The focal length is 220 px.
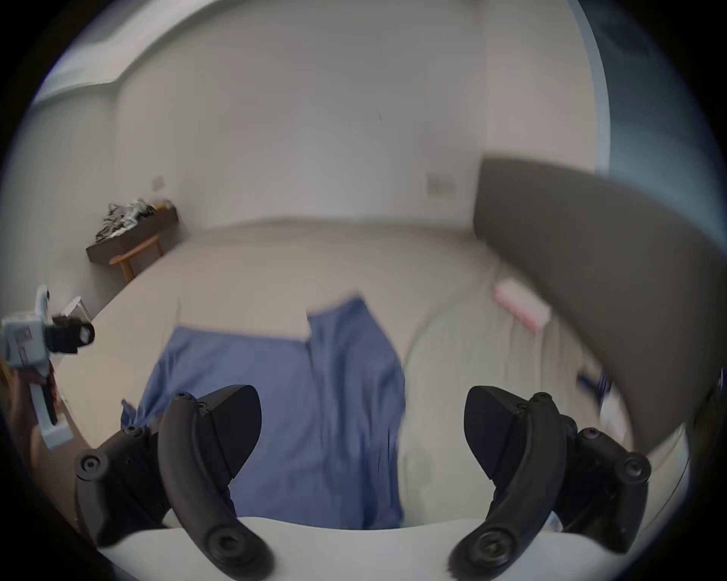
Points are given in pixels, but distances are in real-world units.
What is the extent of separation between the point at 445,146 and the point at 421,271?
89.6 centimetres

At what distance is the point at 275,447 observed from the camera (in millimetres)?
287

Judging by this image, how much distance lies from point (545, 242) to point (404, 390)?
76.7 cm

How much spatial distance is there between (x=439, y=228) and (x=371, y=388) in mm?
1116

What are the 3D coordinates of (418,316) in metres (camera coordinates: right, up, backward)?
(0.154, -0.071, -0.581)

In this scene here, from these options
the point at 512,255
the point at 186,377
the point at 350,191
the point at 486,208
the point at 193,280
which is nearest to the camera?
the point at 186,377

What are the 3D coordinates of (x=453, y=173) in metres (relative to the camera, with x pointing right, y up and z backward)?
(0.561, 0.735, -1.146)

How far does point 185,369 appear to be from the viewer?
38.4 cm

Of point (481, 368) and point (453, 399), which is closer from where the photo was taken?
point (453, 399)

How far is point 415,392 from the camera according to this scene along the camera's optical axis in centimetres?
39.2

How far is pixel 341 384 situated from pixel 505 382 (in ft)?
1.20

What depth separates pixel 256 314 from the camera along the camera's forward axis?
22.54 inches

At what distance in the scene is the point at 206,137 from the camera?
37.83 inches

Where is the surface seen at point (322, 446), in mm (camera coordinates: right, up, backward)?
(-71, -266, -299)

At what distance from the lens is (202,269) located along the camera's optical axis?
0.80m

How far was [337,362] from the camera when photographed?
0.44 metres

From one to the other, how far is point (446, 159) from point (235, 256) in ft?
4.30

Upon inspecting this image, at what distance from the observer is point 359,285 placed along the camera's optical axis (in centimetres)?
70.5

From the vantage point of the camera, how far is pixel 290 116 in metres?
0.96

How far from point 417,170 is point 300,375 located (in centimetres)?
125.8

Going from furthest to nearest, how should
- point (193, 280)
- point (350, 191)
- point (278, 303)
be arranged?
point (350, 191) → point (193, 280) → point (278, 303)

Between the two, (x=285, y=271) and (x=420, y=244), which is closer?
(x=285, y=271)

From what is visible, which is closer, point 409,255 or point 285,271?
point 285,271
